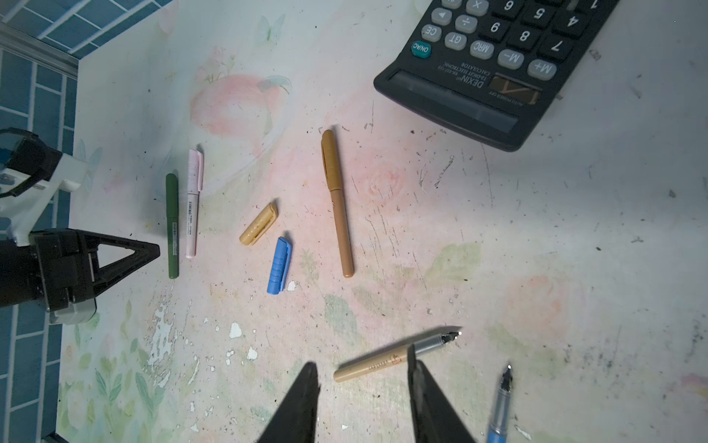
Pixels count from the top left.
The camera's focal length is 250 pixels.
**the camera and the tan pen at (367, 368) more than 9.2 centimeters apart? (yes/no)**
Yes

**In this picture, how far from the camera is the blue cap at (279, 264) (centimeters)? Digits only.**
26.9

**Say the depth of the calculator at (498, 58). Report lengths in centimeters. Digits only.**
17.8

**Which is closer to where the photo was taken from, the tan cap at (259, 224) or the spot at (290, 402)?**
spot at (290, 402)

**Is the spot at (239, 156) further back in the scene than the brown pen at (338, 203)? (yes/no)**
Yes

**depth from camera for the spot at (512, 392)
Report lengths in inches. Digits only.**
7.4

